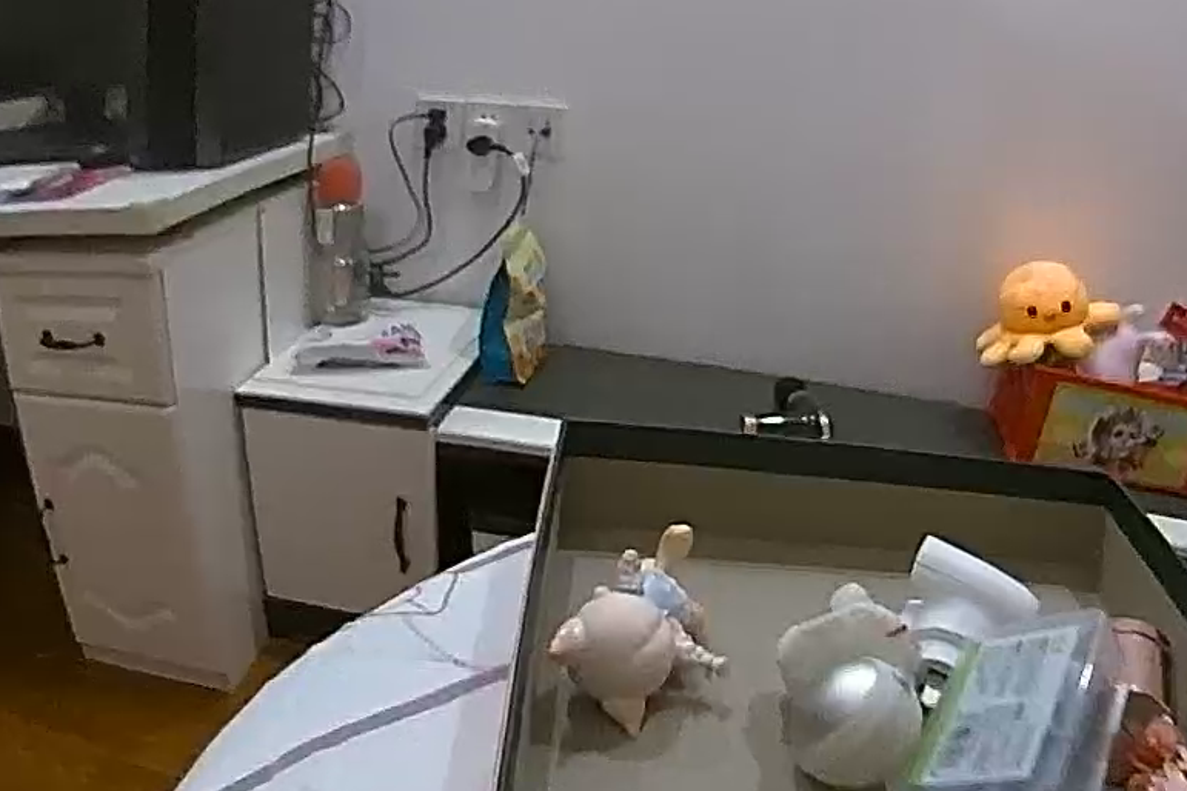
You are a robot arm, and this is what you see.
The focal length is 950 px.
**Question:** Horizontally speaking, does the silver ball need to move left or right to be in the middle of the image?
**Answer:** Left.

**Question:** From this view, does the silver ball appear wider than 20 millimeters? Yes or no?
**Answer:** Yes.

